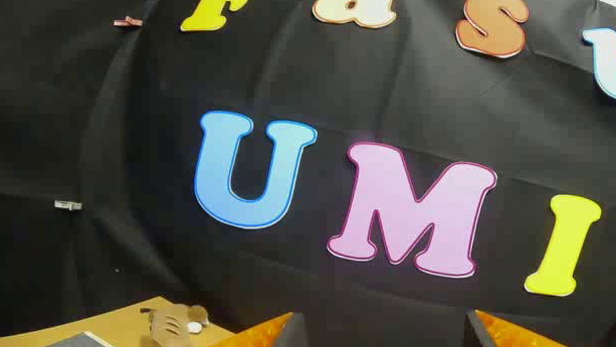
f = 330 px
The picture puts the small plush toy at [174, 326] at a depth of 0.671 metres.
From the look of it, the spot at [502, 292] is 0.645 metres from the camera.
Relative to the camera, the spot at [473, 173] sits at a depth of 0.701 metres.
